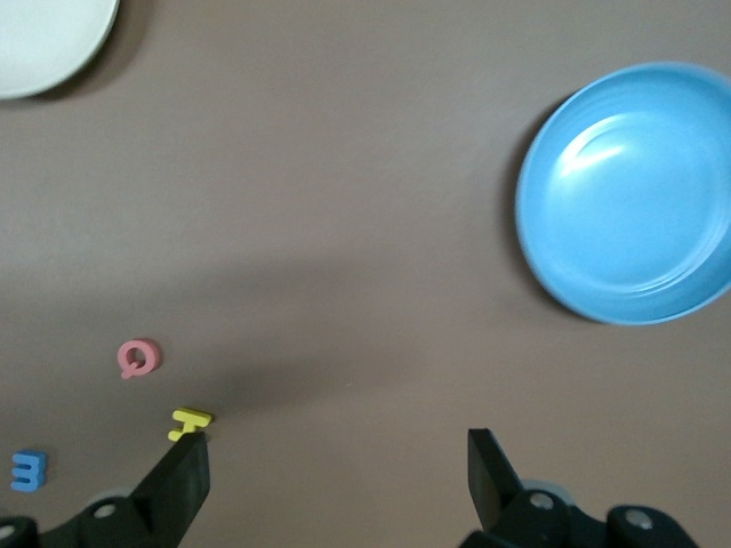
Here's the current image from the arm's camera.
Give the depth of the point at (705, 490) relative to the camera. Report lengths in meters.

Roughly 0.403 meters.

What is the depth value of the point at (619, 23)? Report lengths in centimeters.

Roughly 34.2 centimeters.

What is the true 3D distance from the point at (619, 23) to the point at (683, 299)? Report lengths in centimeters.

Roughly 22.5 centimeters.

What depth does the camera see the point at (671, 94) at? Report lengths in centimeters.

Roughly 33.7 centimeters.

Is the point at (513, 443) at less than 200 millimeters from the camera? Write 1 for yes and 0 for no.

0

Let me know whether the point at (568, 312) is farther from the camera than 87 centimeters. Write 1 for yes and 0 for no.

0

